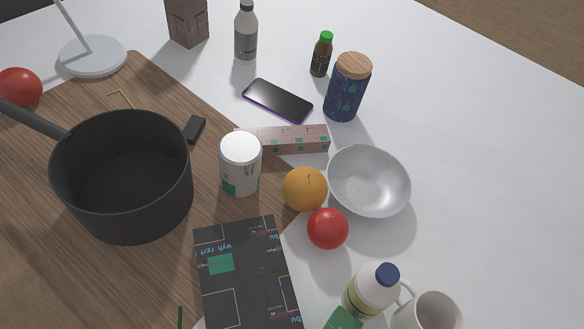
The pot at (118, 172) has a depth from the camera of 66.0 centimeters.
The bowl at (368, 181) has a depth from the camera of 72.4 centimeters.
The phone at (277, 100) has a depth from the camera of 81.6 centimeters.
